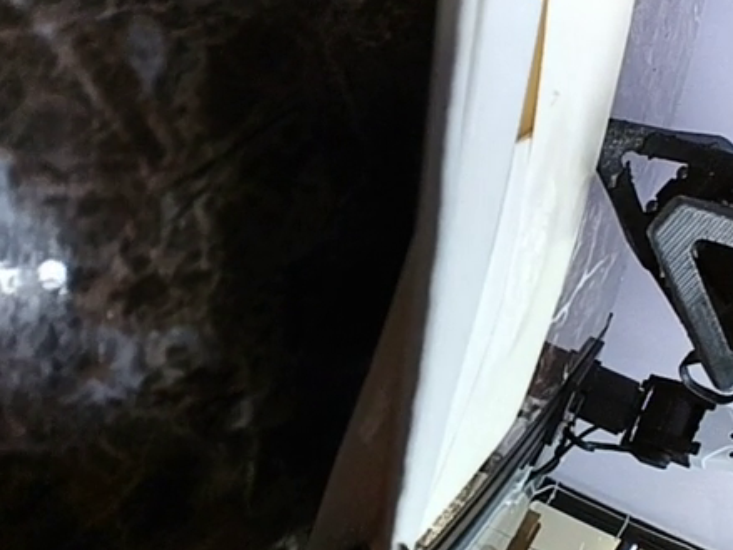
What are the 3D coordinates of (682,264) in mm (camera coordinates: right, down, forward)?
(97, -3, 158)

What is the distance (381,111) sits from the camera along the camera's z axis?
7.4 cm

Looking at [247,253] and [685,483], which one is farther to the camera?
[685,483]

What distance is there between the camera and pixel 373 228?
84mm

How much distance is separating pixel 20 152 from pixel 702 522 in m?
0.929

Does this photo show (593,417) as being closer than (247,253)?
No

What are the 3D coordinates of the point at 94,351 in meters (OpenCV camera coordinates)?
(-0.025, 0.007, 0.048)

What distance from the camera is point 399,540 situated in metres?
0.077

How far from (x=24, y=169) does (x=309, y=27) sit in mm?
33

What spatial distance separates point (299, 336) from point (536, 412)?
0.325 meters

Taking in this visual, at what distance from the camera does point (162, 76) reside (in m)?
0.044

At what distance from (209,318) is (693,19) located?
61.3 cm

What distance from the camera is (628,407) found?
532 millimetres

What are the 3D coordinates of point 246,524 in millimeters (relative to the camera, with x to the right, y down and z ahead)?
(-19, 40, 86)

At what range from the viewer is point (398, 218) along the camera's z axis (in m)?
0.090

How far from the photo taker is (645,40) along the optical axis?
0.241m

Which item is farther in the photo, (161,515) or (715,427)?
(715,427)

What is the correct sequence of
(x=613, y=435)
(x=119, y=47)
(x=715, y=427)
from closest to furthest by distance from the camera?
(x=119, y=47) < (x=715, y=427) < (x=613, y=435)

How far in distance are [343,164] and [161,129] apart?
2.9 centimetres

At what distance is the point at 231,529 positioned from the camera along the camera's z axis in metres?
0.082

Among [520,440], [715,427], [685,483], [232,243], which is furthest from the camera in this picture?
[685,483]

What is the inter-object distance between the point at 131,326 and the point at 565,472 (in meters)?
0.877

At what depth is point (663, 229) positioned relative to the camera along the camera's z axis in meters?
0.153
